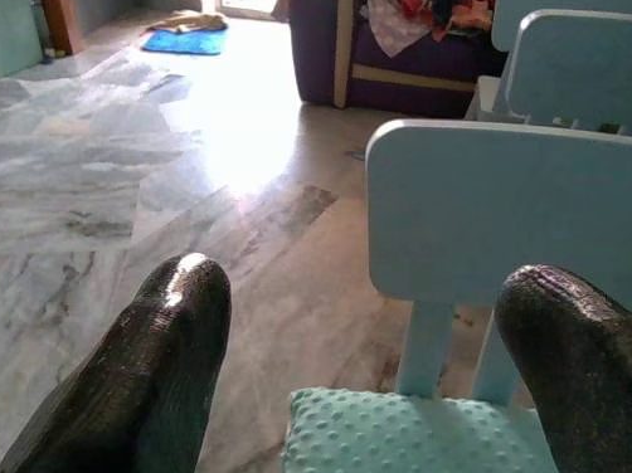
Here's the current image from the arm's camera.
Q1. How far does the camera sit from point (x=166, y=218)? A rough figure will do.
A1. Around 138 centimetres.

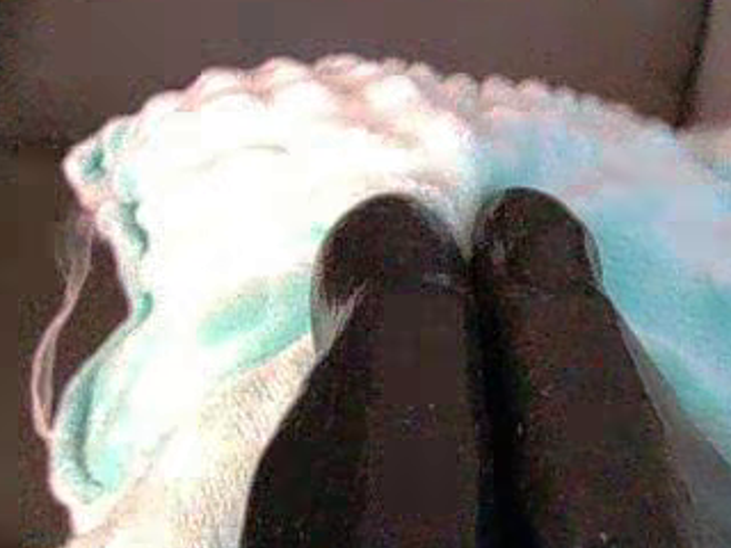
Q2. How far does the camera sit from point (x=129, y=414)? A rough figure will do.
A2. Around 13 centimetres.

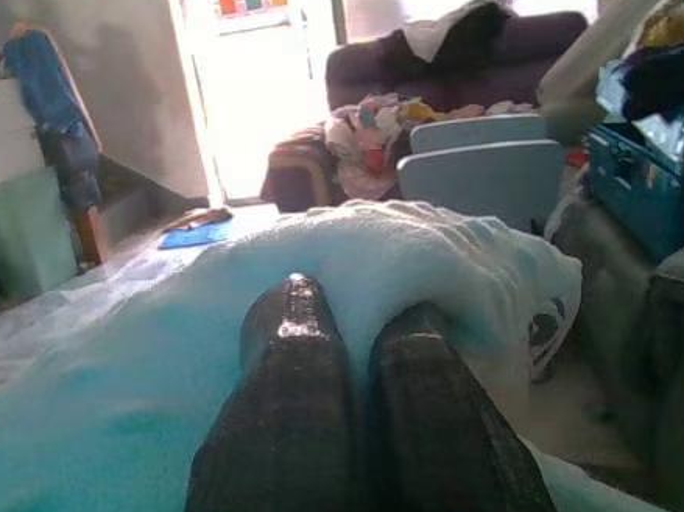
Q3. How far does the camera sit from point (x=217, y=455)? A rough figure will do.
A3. Around 6 centimetres.

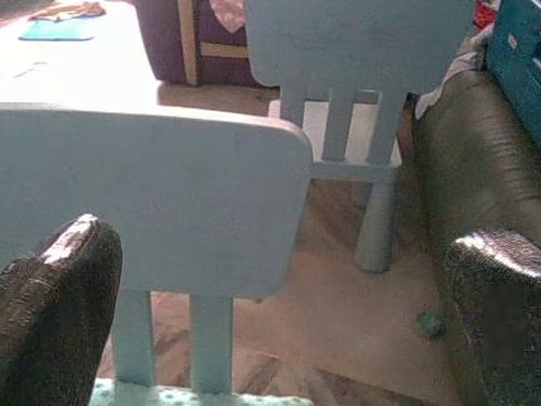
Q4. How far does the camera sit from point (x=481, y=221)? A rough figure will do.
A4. Around 77 centimetres.

